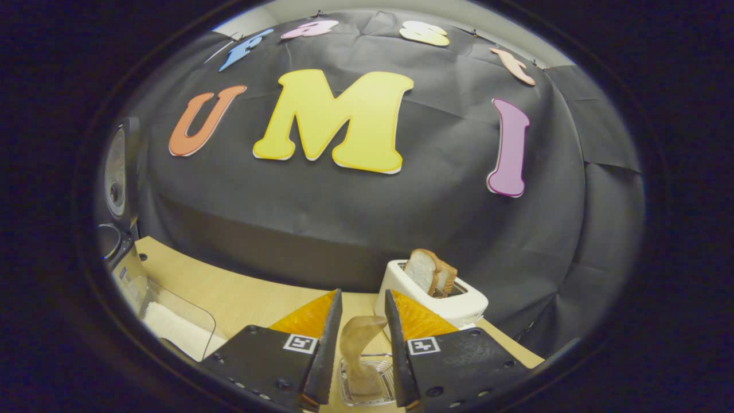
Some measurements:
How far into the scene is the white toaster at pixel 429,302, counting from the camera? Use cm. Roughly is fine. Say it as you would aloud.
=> Twenty-three centimetres.
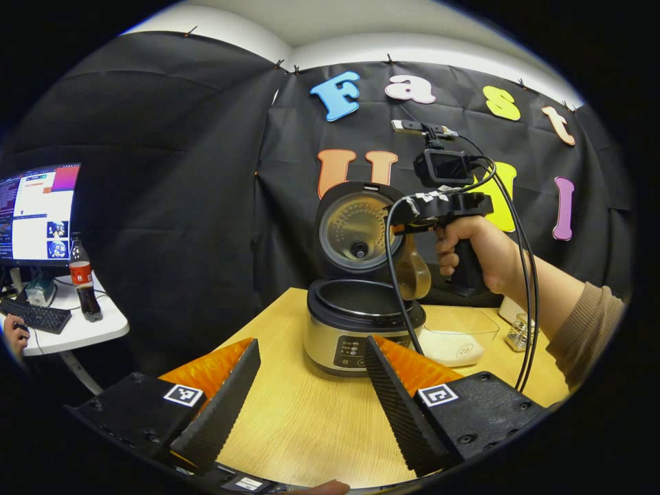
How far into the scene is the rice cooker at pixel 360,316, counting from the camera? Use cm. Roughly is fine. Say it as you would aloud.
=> Thirty centimetres.
